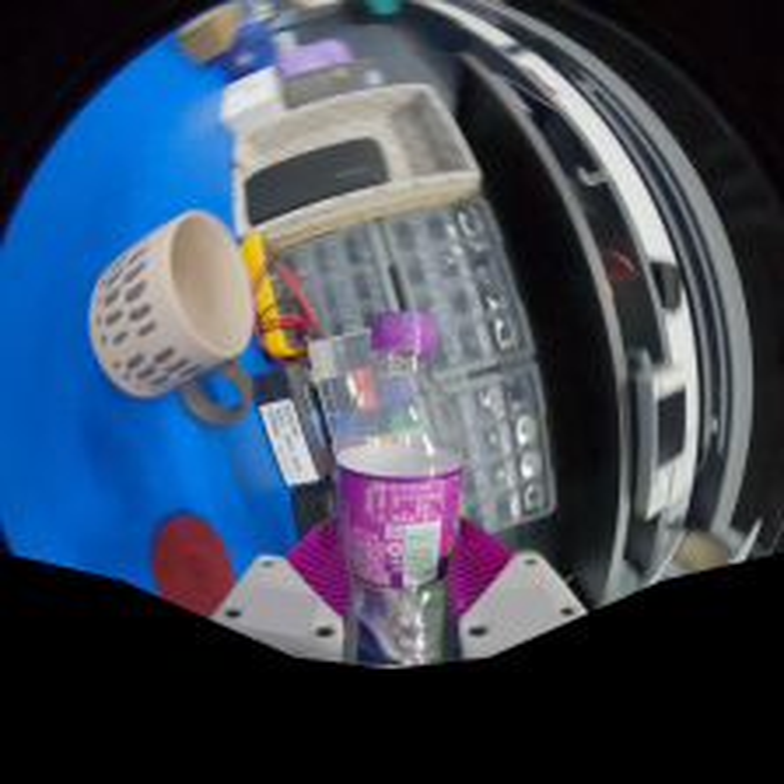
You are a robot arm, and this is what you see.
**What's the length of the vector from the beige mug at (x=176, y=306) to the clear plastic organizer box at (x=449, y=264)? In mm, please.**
405 millimetres

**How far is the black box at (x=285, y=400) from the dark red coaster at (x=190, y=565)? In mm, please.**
211 millimetres

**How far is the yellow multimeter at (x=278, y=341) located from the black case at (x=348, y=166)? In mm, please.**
261 millimetres

